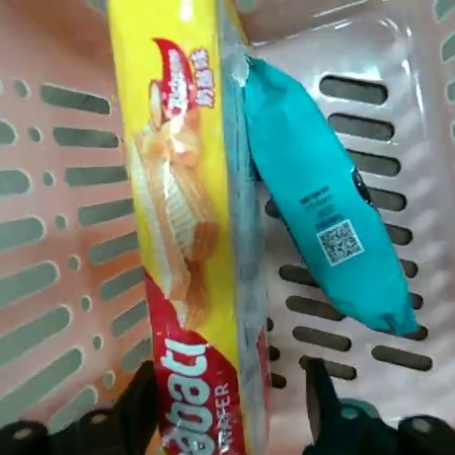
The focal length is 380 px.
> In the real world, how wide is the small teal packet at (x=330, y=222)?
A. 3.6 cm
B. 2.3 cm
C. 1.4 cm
A. 3.6 cm
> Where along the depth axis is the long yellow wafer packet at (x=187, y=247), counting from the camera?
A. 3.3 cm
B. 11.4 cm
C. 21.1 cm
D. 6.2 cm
B. 11.4 cm
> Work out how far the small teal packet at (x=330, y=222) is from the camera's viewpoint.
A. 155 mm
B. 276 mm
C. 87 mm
A. 155 mm
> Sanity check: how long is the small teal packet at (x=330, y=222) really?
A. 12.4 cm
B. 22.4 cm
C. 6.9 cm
A. 12.4 cm
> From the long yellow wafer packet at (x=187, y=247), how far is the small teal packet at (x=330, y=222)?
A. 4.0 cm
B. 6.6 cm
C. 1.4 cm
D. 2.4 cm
B. 6.6 cm
